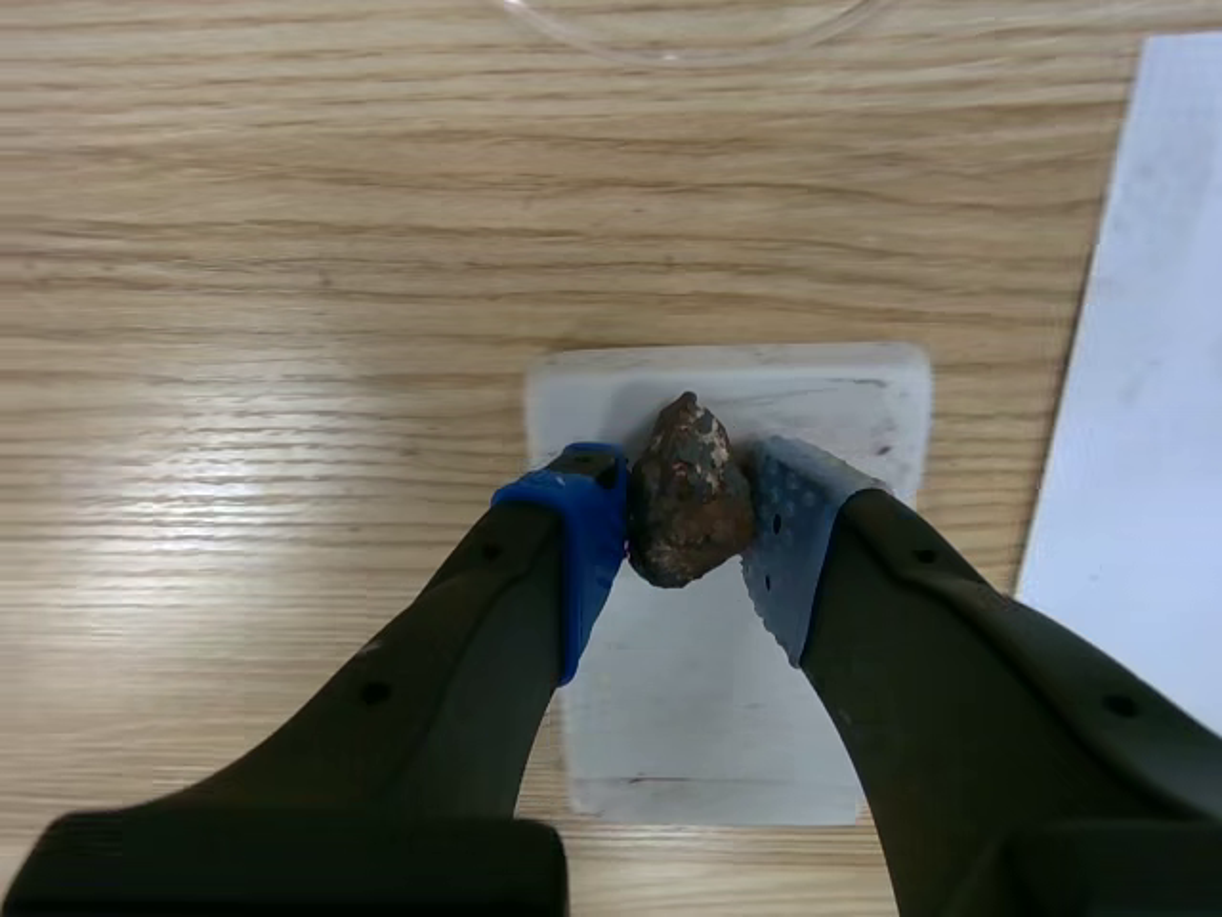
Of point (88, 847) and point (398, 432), point (88, 847) is higher.
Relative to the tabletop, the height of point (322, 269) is 0.0cm.
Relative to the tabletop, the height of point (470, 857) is 8.4cm.
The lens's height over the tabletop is 11.4cm.
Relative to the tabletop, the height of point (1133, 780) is 7.0cm.
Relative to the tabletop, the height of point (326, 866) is 8.6cm.
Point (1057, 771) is 6.4cm above the tabletop.
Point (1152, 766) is 6.8cm above the tabletop.
